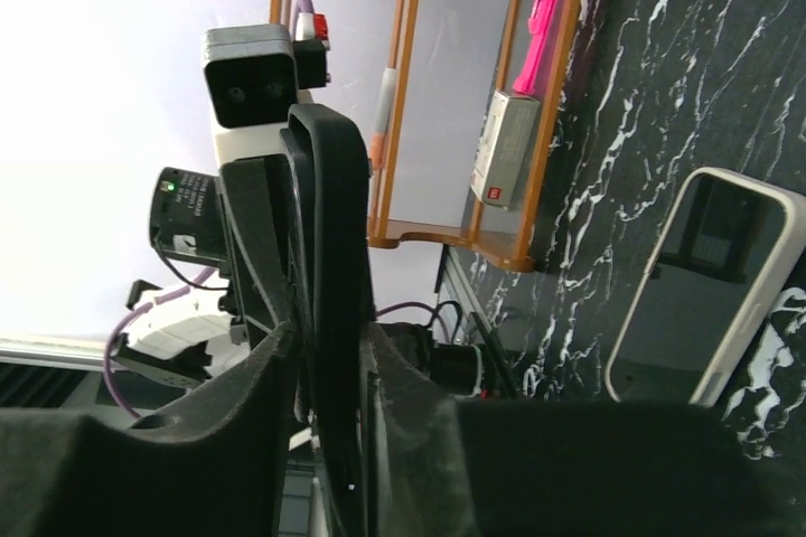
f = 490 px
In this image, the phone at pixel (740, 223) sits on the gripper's right.
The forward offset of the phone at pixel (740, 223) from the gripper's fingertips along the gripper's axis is eighty-two millimetres.
